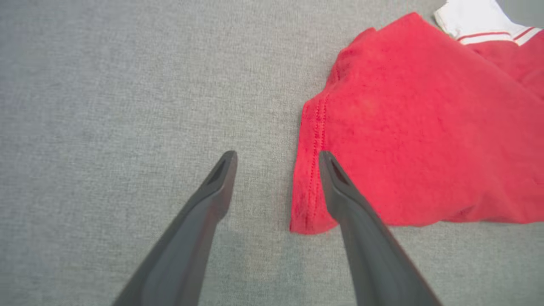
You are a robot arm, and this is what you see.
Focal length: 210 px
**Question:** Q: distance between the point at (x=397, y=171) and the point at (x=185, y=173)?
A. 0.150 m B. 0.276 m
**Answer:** A

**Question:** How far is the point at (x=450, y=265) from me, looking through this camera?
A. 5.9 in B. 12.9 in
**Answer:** A

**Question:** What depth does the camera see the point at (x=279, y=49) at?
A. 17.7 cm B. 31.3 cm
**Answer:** A

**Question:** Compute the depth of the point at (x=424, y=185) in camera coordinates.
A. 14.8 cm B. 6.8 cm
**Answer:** A

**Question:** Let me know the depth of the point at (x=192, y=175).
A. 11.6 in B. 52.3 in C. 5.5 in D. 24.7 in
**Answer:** C

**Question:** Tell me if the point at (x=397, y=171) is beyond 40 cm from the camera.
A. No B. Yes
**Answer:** A

